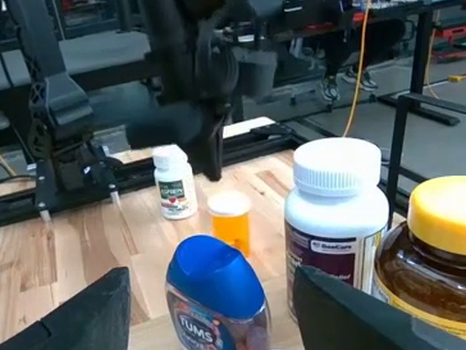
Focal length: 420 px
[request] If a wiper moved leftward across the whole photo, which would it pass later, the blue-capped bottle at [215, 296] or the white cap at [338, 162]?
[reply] The blue-capped bottle.
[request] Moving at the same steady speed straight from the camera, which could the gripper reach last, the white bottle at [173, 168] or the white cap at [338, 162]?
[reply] The white bottle.
